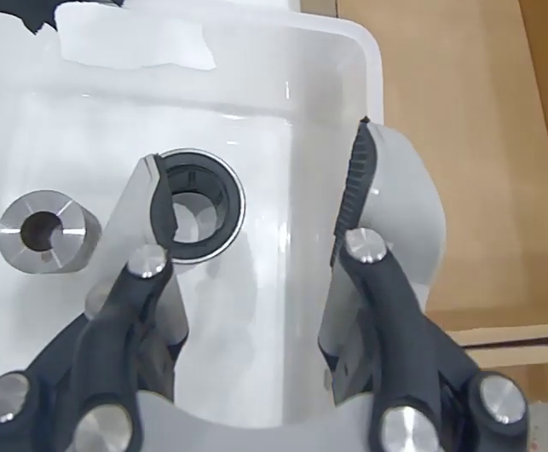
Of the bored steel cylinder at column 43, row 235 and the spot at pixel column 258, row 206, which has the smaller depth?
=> The closer one is the bored steel cylinder at column 43, row 235.
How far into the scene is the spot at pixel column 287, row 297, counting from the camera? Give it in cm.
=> 25.7cm.
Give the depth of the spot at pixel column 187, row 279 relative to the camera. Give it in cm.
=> Maybe 24.6cm.
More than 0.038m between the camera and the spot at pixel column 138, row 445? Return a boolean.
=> True
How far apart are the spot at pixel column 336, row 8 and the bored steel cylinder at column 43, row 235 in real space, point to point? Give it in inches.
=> Roughly 7.6in.
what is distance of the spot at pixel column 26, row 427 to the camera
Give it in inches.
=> 2.7in or so.
